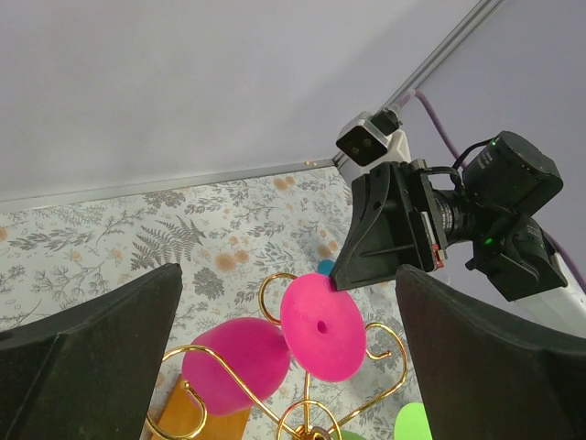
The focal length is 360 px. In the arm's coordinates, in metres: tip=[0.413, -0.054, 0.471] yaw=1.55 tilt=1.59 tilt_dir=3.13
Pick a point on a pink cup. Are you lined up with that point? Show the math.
Pink cup: at (251, 344)
Where the gripper would land if lowered straight down: below the picture
Gap right in the picture: about 0.058 m
Gap up in the picture: about 0.034 m
Picture right, in the arm's axes = (cos(yaw), sin(yaw)) = (cos(1.55), sin(1.55)) = (0.021, 1.000)
Picture up, in the arm's axes = (-sin(yaw), cos(yaw)) = (-1.000, 0.021)
Move = gap right * picture right + gap up * picture up = 0.058 * (0.021, 1.000) + 0.034 * (-1.000, 0.021) = (-0.033, 0.059) m
Goal = tip + move = (0.413, -0.054) + (-0.033, 0.059) = (0.380, 0.005) m
Length of the move = sqrt((-0.033)^2 + 0.059^2) = 0.068 m
Lined up (within 0.02 m)? 0.068 >= 0.02, so no
